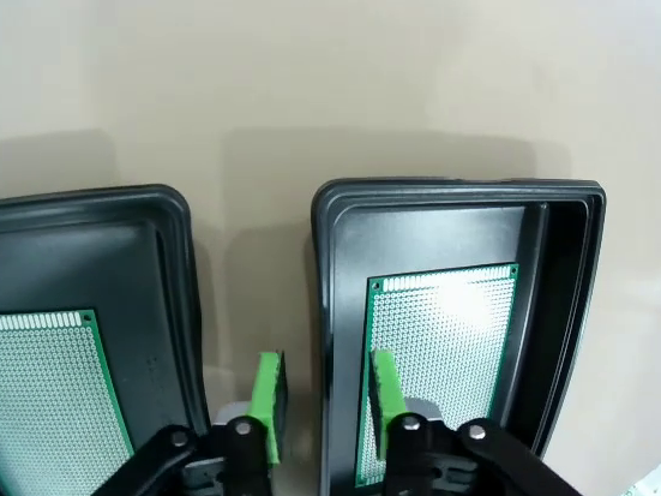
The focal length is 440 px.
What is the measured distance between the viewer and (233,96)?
0.140 m

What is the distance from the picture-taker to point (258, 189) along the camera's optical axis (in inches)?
5.96

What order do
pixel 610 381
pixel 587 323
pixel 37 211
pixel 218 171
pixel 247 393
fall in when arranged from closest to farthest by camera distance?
1. pixel 37 211
2. pixel 218 171
3. pixel 247 393
4. pixel 587 323
5. pixel 610 381

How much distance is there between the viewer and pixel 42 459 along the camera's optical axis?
0.150 metres

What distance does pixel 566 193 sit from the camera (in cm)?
15.5

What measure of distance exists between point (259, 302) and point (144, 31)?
10.7cm

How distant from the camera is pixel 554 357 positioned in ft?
0.635

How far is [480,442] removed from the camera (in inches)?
3.81

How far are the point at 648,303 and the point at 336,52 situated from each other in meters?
0.284

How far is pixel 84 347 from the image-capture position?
144 mm

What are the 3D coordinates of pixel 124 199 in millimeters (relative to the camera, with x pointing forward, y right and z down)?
(106, -55, -13)

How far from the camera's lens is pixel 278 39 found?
0.454ft

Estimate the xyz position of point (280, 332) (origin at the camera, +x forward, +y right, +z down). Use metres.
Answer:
(0.170, -0.020, 0.034)

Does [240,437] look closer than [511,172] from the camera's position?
Yes

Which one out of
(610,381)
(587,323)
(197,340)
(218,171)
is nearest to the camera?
(197,340)

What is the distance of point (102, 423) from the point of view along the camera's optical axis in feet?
0.507

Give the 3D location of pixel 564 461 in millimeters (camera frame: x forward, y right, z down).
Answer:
(280, 187, 171)

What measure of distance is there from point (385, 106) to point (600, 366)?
239 mm

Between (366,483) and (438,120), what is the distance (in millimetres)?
182

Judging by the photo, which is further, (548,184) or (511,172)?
(511,172)

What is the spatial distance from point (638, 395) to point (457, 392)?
24.4 cm

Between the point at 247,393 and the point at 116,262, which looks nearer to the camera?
the point at 116,262

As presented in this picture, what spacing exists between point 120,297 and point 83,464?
0.090 meters
